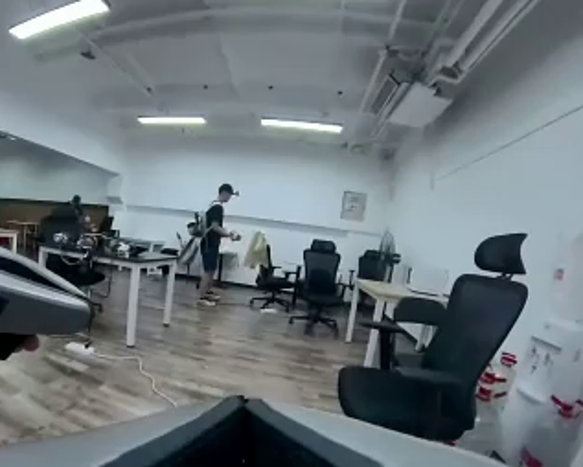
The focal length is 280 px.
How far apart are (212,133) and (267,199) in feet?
5.80

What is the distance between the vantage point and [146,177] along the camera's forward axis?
17.875ft

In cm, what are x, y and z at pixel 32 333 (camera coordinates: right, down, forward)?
(-16.9, 6.3, 12.7)

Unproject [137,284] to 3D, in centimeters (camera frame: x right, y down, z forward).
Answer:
(-124.7, 39.5, 200.3)

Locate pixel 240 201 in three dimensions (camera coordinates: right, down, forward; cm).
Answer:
(-99.6, -64.4, 539.5)

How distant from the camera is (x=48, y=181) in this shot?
15.184 feet

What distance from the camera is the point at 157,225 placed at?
5.43 metres

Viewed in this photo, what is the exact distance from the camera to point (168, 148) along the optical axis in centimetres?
544.8

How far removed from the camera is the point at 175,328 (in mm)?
2615

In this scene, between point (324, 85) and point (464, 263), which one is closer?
point (464, 263)

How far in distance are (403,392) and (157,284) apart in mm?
4512

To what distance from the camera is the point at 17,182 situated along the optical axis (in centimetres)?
460.0

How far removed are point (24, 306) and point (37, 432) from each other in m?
1.46

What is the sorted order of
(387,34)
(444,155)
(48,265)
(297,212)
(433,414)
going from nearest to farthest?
(433,414)
(48,265)
(387,34)
(444,155)
(297,212)

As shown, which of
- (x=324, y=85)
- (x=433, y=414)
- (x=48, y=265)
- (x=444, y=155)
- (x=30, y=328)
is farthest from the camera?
(x=324, y=85)

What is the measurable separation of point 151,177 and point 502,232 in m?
5.89

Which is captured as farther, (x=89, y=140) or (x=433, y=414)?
(x=89, y=140)

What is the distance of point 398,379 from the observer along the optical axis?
122.5cm

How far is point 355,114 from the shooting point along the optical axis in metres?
4.20

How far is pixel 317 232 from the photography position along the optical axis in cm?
537.6

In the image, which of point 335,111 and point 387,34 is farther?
point 335,111

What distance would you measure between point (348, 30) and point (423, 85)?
944mm

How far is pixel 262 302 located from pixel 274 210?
6.027ft
